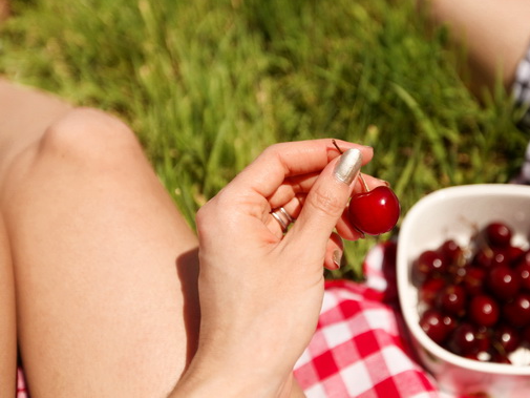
Prompt: Please check if the cherry held in fingers at [374, 208]'s width goes beyond 1.1 cm.
Response: yes

Prompt: Compute the real length of the cherry held in fingers at [374, 208]. Measure in cm. Digits only.
Response: 4.7

